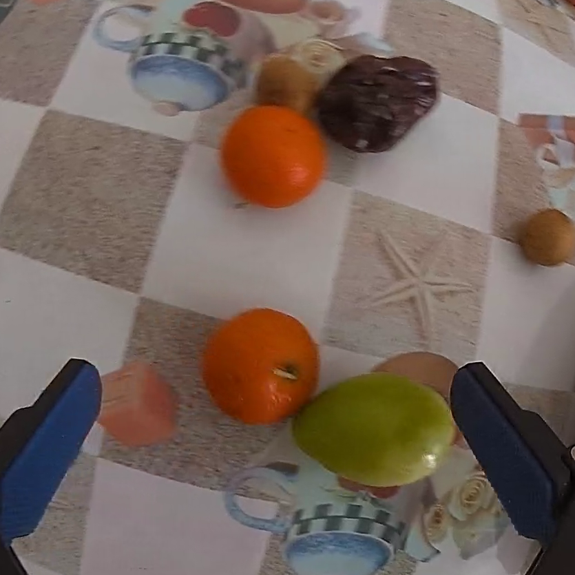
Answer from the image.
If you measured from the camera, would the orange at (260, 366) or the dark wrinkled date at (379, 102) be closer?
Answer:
the orange
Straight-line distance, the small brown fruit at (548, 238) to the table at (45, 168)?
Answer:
approx. 8.0 in
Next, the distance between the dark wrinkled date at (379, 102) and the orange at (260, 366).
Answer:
approx. 3.7 in
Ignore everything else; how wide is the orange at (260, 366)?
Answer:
approx. 1.4 in
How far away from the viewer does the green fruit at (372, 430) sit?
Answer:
approx. 4.3 in
